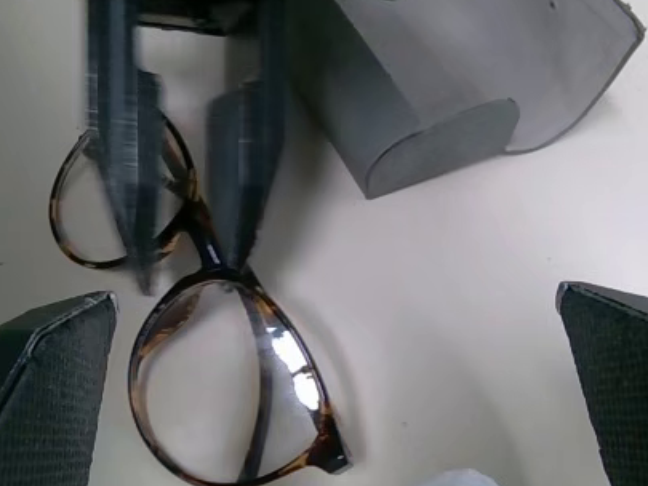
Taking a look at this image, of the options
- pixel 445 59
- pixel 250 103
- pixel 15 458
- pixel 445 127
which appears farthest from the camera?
pixel 445 59

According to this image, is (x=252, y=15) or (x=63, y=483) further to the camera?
(x=252, y=15)

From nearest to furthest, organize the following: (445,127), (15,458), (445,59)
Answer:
(15,458) < (445,127) < (445,59)

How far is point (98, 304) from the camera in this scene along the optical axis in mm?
90

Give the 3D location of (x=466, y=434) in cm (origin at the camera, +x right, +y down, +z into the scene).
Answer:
(3.6, 4.9, 16.2)

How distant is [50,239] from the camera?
175 millimetres

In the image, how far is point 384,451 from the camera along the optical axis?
15.7 cm

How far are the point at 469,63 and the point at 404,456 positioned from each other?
15.4cm

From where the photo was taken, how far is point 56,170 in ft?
0.62

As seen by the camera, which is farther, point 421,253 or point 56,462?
point 421,253

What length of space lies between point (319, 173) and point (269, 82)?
5.8 cm

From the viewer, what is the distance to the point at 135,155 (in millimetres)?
138

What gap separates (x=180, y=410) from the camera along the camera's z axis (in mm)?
155

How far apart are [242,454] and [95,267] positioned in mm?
65

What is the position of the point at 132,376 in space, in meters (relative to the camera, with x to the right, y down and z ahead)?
(-0.048, 0.033, 0.153)

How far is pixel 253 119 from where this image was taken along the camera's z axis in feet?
0.50

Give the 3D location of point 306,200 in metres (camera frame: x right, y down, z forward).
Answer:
(-0.006, -0.013, 0.199)

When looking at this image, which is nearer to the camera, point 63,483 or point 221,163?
point 63,483

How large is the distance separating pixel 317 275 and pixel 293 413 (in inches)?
1.66

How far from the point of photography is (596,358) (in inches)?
3.70

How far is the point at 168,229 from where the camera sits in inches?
6.71

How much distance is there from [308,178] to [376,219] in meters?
0.03

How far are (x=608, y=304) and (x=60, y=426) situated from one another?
2.95 inches
